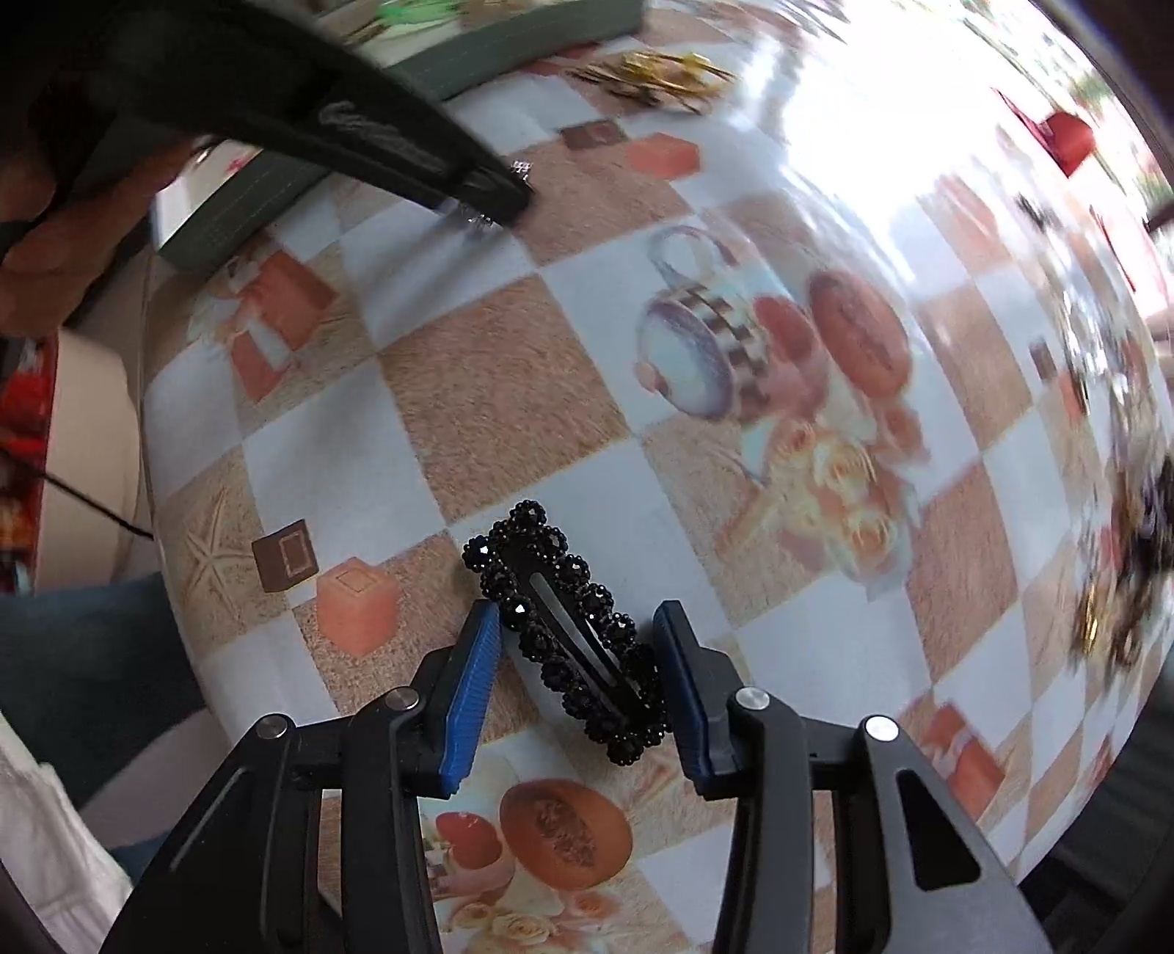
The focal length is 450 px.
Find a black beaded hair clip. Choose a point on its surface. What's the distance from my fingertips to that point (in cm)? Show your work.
Where the fingertips would meet: at (579, 626), depth ≈ 12.9 cm
Black beaded hair clip: at (588, 654), depth ≈ 11.2 cm
Ahead = object depth − fingertip depth = 11.2 − 12.9 = -1.7 cm
Right of the fingertips ≈ 0.2 cm
Down from the fingertips ≈ 0.3 cm
Straight-line distance = √(ahead² + right² + down²) = √((-1.7)² + 0.2² + 0.3²) = 1.7 cm
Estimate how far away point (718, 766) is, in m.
0.062
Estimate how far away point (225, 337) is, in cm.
14.2
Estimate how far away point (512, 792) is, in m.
0.123
